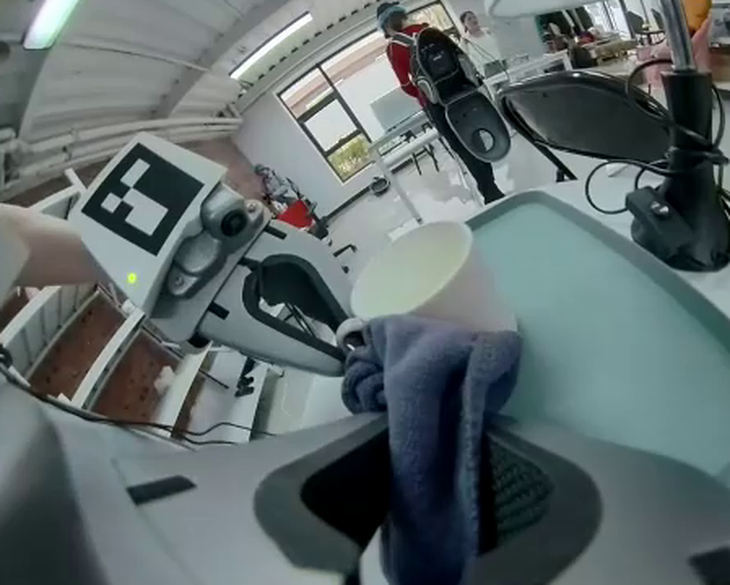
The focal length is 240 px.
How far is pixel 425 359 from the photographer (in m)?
0.087

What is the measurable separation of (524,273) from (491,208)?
128mm

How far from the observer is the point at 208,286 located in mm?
150

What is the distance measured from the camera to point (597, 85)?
155 mm

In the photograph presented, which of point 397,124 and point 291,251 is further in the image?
point 397,124

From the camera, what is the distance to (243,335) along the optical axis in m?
0.151

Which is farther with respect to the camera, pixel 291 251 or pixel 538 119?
pixel 538 119

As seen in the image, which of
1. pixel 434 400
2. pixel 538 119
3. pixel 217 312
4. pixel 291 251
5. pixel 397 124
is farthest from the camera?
pixel 397 124

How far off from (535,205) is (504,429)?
11.06 inches

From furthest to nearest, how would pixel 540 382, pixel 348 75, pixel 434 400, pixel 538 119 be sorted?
pixel 348 75 → pixel 538 119 → pixel 540 382 → pixel 434 400

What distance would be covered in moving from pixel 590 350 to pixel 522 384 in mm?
51

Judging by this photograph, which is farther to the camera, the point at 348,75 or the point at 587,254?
the point at 348,75

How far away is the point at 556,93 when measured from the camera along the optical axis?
23.3 cm

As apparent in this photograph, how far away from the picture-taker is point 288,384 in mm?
1710

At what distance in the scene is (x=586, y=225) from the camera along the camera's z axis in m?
0.168

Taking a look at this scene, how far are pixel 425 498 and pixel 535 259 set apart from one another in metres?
0.213

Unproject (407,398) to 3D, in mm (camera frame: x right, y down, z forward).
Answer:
(14, 39, 85)

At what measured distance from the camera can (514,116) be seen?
42.4 cm

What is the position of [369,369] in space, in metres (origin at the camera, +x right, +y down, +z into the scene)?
(0.002, 0.036, 0.114)

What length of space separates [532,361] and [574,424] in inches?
2.00

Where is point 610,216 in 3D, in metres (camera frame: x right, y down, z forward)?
(0.231, -0.076, 0.156)

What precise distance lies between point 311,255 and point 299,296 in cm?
3.5

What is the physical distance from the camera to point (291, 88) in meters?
3.601
